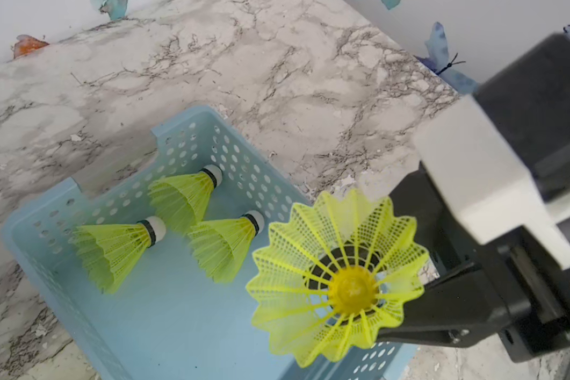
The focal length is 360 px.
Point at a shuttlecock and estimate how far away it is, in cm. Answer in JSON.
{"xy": [218, 238], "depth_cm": 36.9}
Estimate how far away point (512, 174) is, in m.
0.092
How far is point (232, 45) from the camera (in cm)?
55.2
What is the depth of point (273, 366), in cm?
34.8
